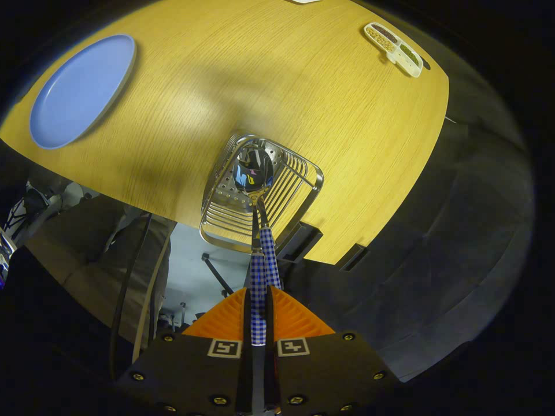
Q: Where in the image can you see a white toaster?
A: Can't see any white toaster
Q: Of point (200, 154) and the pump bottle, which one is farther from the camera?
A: Not in this picture
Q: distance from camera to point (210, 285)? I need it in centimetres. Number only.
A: 120.9
